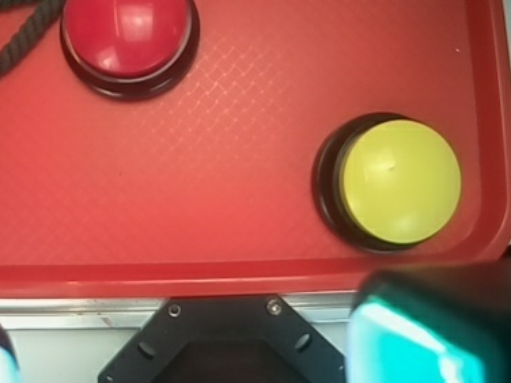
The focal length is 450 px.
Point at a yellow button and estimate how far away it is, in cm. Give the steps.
Pixel: (400, 184)
Opposite edges: (346, 209), (455, 155)
Size in pixels = sqrt((455 - 346)**2 + (209 - 155)**2) = 122 px
Physical size ~ 7.3 cm
Depth = focal length * physical size / size in pixels = 450 * 7.3 / 122 = 26.9 cm
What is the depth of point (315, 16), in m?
0.293
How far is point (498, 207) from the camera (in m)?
0.280
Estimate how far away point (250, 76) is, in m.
0.291
